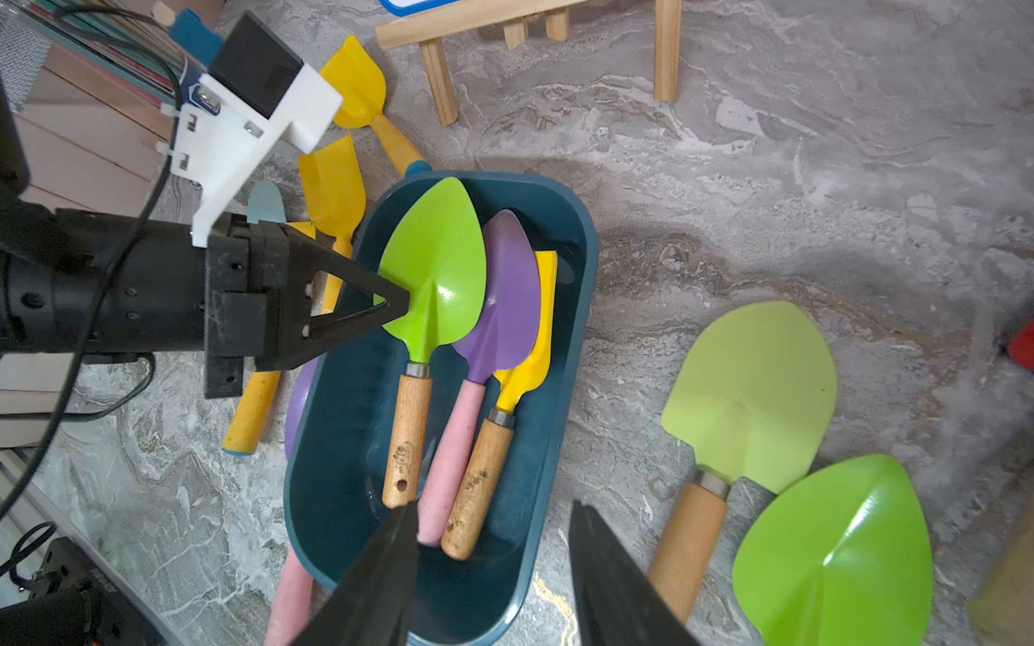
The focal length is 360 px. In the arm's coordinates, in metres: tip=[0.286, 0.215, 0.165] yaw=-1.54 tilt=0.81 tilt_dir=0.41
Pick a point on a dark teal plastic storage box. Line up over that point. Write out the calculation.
Dark teal plastic storage box: pixel (468, 599)
Spot straight below the gripper: (582, 467)
Error right in the image ~ -0.063 m
Error up in the image ~ -0.067 m
Image right, in the arm's axes = (cos(yaw), sin(yaw)) = (cos(-1.54), sin(-1.54)) = (0.031, -1.000)
Image up, in the arm's axes = (-sin(yaw), cos(yaw)) = (1.000, 0.031)
Move = error right * image right + error up * image up = -0.063 * (0.031, -1.000) + (-0.067) * (1.000, 0.031) = (-0.069, 0.061) m
Goal = tip + move = (0.286, 0.215) + (-0.069, 0.061) = (0.217, 0.276) m
Length of the move = sqrt((-0.069)**2 + 0.061**2) = 0.092 m
Already lined up (within 0.02 m)? 0.092 >= 0.02, so no
